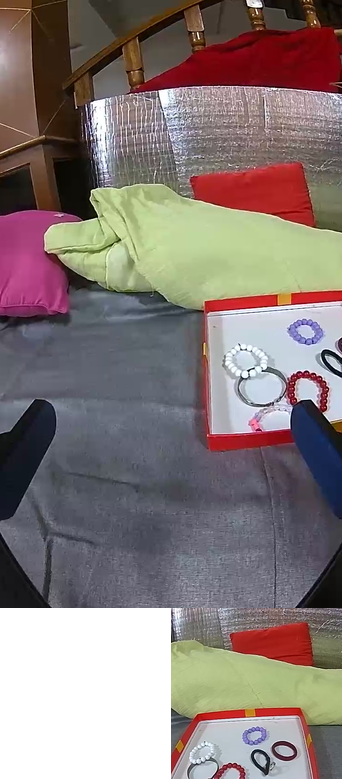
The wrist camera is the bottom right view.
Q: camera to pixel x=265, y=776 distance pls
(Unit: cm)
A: 28.3
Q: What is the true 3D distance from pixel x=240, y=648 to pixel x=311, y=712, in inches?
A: 25.6
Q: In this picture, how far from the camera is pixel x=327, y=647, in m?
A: 0.963
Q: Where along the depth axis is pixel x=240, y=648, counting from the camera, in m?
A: 0.982
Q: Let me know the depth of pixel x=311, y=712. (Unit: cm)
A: 44.0
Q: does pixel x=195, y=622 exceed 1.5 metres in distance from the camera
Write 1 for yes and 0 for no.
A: 0
